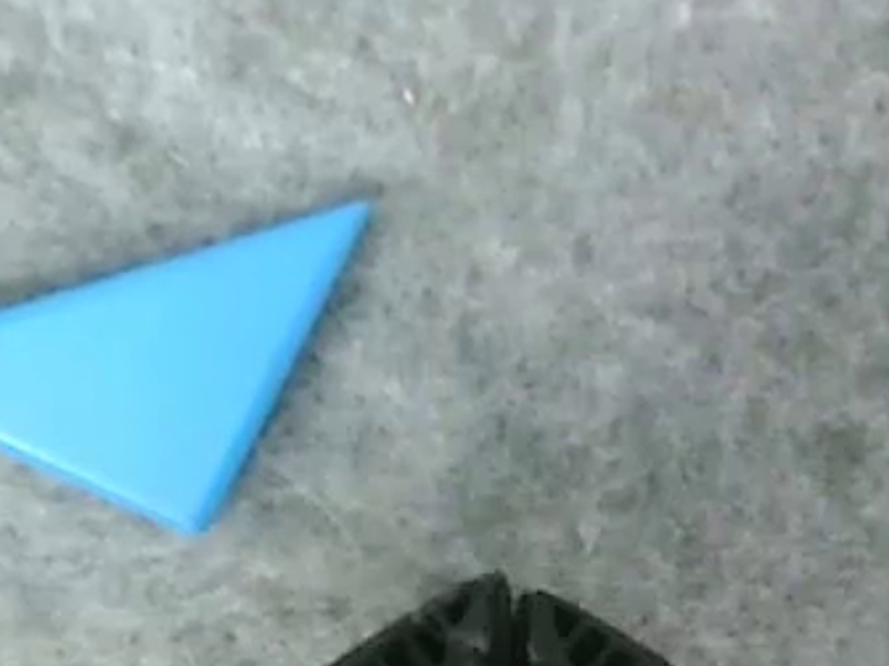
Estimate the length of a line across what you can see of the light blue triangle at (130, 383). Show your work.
True span ≈ 2.3 cm
Endpoints: (99, 280), (176, 530)
Apparent span = √((176 − 99)² + (530 − 280)²) = 262 px
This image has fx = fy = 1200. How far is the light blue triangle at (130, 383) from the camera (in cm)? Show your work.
Depth = focal length × true span / apparent span = 1200 × 2.3 / 262 = 10.5 cm
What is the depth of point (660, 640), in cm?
12.4
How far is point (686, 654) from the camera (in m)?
0.12
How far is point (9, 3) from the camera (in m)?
0.11
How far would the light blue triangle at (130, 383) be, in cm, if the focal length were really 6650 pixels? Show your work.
Depth = focal length × true span / apparent span = 6650 × 2.3 / 262 = 58.4 cm
